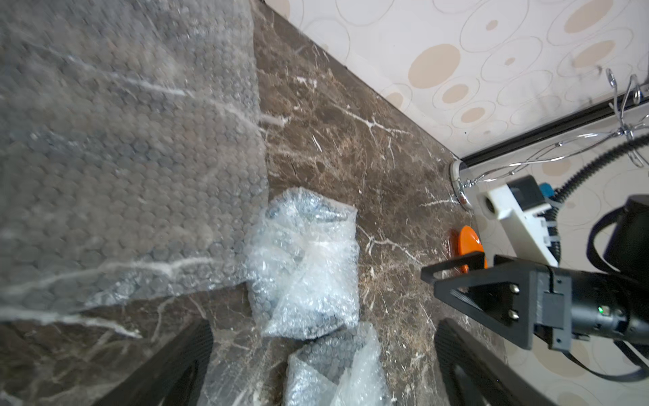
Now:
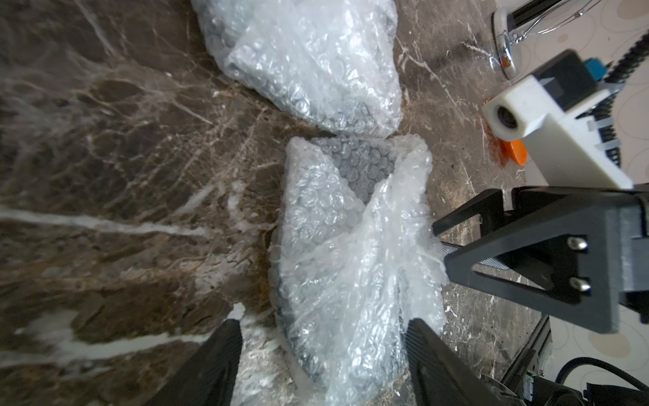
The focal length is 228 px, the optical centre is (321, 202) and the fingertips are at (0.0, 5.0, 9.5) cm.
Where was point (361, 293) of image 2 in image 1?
out of view
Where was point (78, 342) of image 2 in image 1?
out of view
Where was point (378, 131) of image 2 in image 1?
[345, 326]
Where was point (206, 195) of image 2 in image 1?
[242, 395]
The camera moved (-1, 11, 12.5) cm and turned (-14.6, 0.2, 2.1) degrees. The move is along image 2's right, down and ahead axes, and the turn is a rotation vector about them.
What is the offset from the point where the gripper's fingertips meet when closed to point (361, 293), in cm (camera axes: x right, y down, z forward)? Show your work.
Same point in image 1: out of view, so can't triangulate
Depth ≈ 11.4 cm
Right of the camera ≈ 2.0 cm
Down from the camera ≈ 4.2 cm
From the fingertips = (right, down, depth) − fingertips = (2.0, 4.2, 11.4) − (0.0, 5.0, 9.5) = (2.0, -0.8, 1.9) cm
Would closing now pinch that exact spot? no
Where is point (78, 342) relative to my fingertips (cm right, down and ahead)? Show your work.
Same point in image 1: out of view, so can't triangulate
Depth ≈ 7.9 cm
Right of the camera ≈ -8.5 cm
Down from the camera ≈ 4.5 cm
From the fingertips = (right, down, depth) − fingertips = (-8.5, 4.5, 7.9) − (0.0, 5.0, 9.5) = (-8.5, -0.5, -1.6) cm
Would closing now pinch that exact spot? no
